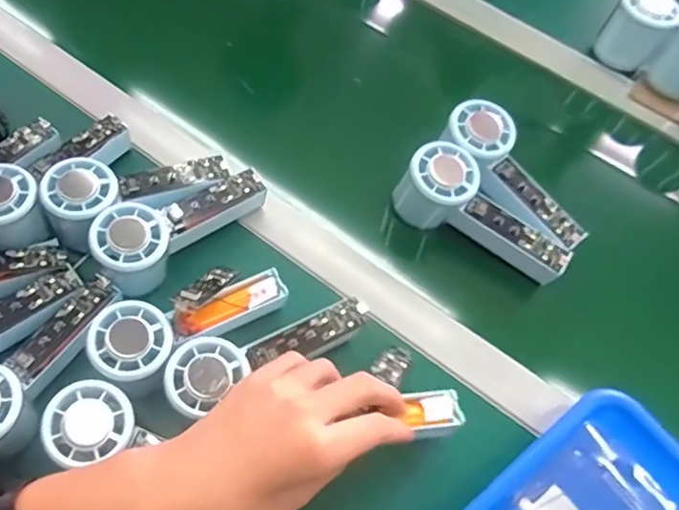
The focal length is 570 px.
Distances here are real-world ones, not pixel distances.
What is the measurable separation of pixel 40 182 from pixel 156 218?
9.6 cm

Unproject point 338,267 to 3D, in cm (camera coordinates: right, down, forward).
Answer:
(-0.3, 1.2, 52.9)

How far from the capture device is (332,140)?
2.343m

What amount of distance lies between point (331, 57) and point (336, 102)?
26.9 centimetres

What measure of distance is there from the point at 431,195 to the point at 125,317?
0.257 m

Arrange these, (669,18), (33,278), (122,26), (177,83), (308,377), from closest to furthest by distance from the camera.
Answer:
(308,377) < (33,278) < (669,18) < (122,26) < (177,83)

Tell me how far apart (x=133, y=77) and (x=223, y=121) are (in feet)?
1.221

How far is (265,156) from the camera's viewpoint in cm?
228.6

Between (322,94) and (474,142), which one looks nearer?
(474,142)

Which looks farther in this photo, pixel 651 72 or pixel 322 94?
pixel 322 94

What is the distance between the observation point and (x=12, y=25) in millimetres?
602

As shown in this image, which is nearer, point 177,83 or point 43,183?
point 43,183

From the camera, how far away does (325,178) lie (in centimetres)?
239.7

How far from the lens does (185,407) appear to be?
368 millimetres

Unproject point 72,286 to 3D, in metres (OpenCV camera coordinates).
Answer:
(-0.206, 0.024, 0.418)

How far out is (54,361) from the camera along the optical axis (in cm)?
38.9

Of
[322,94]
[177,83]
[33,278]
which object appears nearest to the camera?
[33,278]

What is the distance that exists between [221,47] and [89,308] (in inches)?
66.38

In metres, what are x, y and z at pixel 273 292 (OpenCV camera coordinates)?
(-0.052, 0.029, 0.438)

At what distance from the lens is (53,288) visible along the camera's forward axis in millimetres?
414

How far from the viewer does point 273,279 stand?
44.2 centimetres

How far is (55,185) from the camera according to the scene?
0.424 m

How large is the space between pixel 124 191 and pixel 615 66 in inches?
20.60
